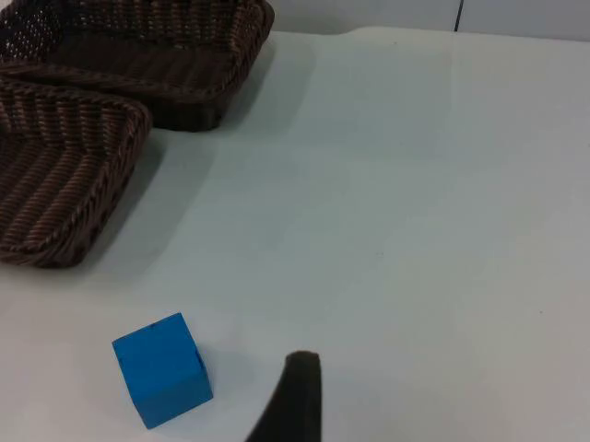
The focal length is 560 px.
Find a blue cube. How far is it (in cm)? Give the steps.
Location: (160, 363)
Edge pixels: (144, 328), (181, 412)
Size in pixels = sqrt((181 - 144)^2 + (412 - 328)^2) = 92 px
Physical size ≈ 6.4 cm
Depth = focal length * physical size / size in pixels = 560 * 6.4 / 92 = 39.0 cm
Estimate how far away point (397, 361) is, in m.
0.422
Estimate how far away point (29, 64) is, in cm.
55.4
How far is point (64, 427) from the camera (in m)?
0.394
